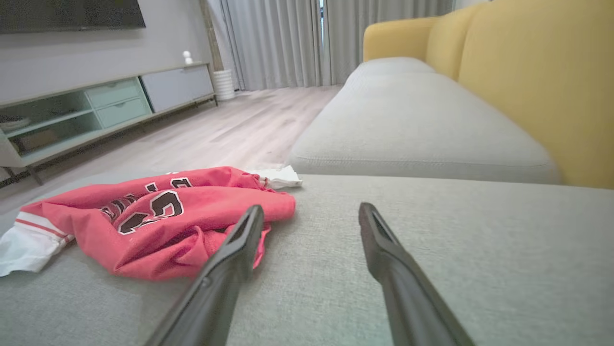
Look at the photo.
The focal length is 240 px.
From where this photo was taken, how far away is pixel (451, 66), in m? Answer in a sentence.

Measured from the camera, pixel (451, 66) is 1.274 m away.

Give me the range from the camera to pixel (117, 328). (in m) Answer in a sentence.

In camera coordinates, pixel (117, 328) has a depth of 0.175 m.

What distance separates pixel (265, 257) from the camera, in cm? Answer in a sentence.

Along the camera's viewing axis, pixel (265, 257) is 21.8 cm out.

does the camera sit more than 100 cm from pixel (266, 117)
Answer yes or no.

yes

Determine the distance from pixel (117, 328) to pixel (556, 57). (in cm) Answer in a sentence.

In the real scene, pixel (117, 328) and pixel (556, 57) are separated by 85.2 cm, point to point.

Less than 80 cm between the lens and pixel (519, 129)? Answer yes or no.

yes

